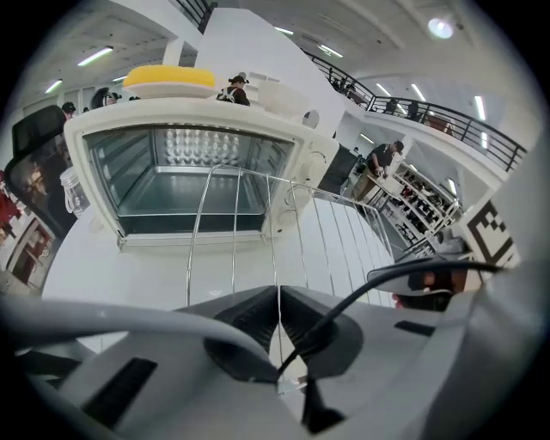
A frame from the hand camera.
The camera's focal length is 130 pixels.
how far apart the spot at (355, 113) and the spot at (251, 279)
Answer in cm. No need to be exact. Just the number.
632
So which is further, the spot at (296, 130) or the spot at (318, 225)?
spot at (318, 225)
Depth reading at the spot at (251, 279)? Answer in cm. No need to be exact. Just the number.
25
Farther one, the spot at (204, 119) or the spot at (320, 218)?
spot at (320, 218)
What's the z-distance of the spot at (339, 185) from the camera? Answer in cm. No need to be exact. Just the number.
186
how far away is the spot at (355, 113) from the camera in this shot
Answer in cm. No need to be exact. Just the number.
367
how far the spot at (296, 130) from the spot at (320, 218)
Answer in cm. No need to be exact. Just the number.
41
